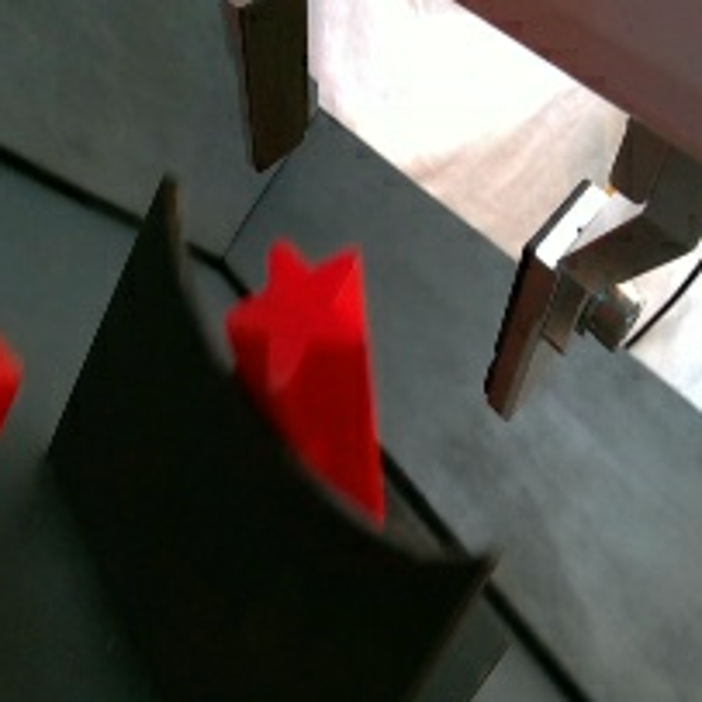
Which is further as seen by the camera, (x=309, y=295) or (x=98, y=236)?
(x=98, y=236)

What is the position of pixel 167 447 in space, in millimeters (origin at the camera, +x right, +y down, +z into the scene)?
(-47, 19, 140)

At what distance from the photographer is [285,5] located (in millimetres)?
140

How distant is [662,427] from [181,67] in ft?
1.365

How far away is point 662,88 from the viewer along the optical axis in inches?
2.60

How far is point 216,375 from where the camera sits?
0.438ft

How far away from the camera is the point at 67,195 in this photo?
349 mm

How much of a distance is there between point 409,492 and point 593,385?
15.5cm

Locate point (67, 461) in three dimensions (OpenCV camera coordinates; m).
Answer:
(-0.085, 0.025, 0.161)

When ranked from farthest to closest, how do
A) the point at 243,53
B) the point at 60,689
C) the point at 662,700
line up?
the point at 662,700 → the point at 243,53 → the point at 60,689

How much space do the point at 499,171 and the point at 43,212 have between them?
43.6 cm

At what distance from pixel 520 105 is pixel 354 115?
0.204 meters

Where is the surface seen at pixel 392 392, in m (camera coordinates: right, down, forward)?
(0.029, 0.022, 0.384)

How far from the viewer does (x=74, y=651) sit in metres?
0.124

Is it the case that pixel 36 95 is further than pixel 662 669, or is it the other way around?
pixel 36 95

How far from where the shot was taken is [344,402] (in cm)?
13.0

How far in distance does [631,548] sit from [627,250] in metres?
0.281

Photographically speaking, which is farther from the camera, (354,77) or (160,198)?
(354,77)

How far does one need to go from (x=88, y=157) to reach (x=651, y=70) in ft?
1.201

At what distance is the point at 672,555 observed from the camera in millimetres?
323

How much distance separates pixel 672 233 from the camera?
0.087 metres

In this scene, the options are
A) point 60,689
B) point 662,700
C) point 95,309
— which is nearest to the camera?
point 60,689

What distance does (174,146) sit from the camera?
42.2 centimetres
